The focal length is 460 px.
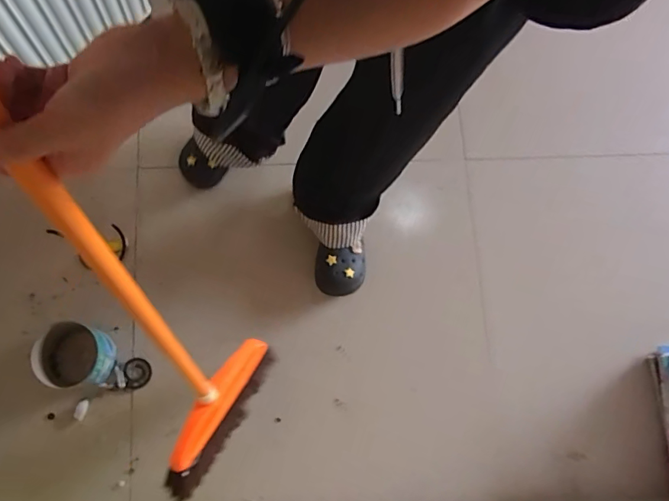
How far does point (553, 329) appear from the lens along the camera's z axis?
1.128m

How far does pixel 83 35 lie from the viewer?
0.466 m

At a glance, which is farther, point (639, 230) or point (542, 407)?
point (639, 230)

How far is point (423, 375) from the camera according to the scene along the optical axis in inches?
42.42

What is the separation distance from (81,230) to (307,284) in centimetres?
79.3

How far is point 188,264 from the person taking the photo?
971 millimetres

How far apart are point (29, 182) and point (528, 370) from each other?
3.509ft

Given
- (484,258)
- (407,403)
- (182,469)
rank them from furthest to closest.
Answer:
(484,258) > (407,403) > (182,469)

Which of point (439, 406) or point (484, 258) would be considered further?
point (484, 258)

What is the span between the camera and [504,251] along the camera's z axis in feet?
3.888

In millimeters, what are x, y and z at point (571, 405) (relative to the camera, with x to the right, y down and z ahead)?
(514, 345, 1059)

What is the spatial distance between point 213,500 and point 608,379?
0.902 meters

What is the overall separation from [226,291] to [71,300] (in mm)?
329

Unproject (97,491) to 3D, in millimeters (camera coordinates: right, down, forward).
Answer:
(-477, 488, 841)

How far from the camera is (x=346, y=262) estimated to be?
0.989 meters

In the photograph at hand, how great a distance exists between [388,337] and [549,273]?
0.412 metres

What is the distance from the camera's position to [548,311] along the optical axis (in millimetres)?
1144

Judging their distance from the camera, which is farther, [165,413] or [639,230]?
[639,230]

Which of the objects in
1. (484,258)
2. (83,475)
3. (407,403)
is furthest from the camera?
(484,258)

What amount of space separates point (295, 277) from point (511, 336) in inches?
20.38

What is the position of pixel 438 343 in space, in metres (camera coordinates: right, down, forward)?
(0.239, 0.222, 1.105)

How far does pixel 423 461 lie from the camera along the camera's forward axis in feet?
3.228

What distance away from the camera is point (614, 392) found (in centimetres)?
108.1
